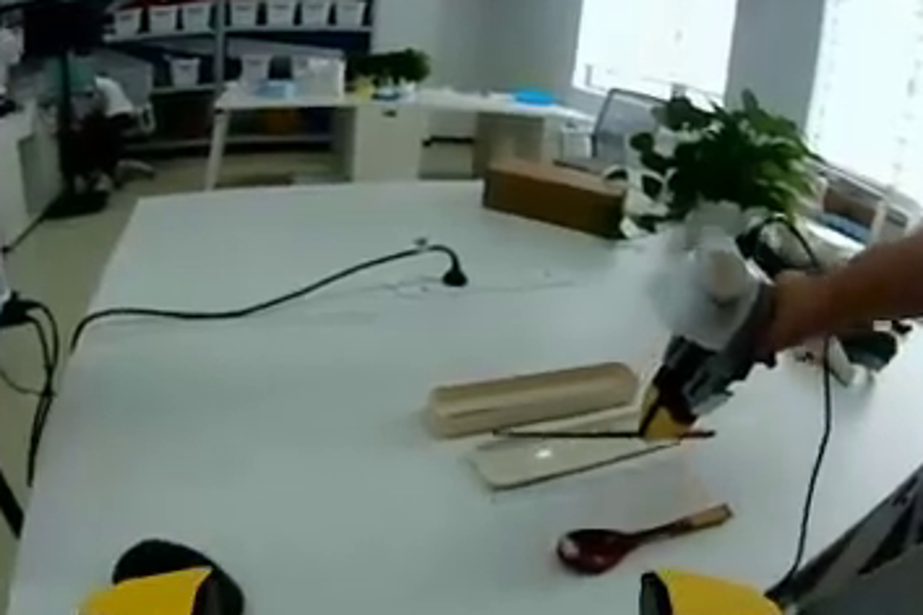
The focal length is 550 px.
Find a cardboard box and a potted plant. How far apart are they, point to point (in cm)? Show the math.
Cardboard box: at (520, 188), depth ≈ 115.2 cm
Potted plant: at (723, 170), depth ≈ 102.7 cm
Offset in the image plane ≈ 42.6 cm
Depth offset = 115.2 - 102.7 = 12.5 cm
Distance = √(offset in the image plane² + depth offset²) = √(42.6² + 12.5²) = 44.4 cm
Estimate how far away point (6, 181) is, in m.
2.658
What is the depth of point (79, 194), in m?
3.584
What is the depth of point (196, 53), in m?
4.753
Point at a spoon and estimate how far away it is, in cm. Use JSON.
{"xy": [590, 553], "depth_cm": 38.7}
